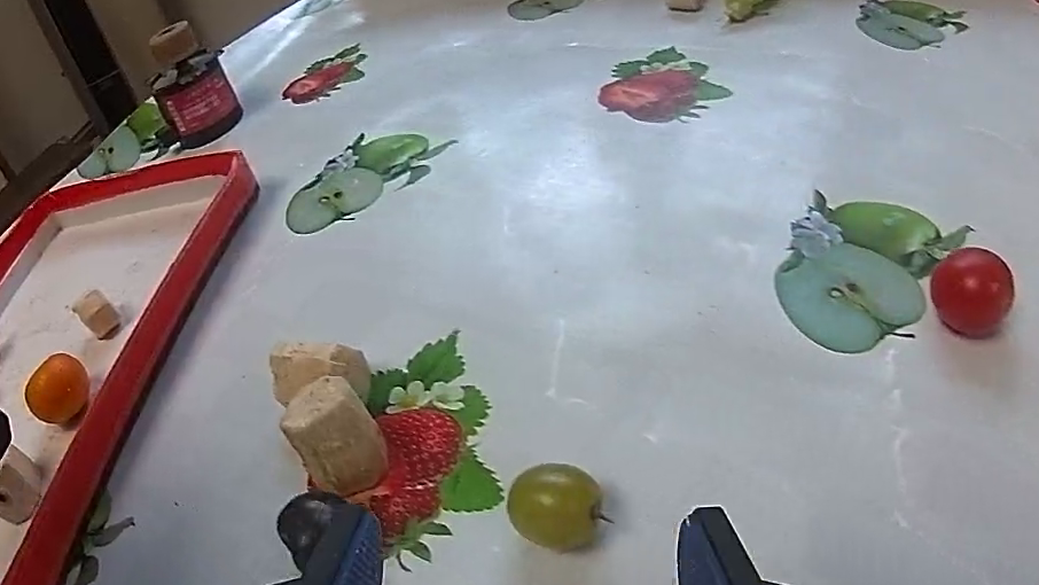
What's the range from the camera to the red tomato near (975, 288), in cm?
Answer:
about 21.0 centimetres
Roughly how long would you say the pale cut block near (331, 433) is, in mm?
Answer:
about 41 millimetres
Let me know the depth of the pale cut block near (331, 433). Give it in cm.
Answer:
about 22.2 centimetres
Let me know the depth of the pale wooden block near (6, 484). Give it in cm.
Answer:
about 24.9 centimetres
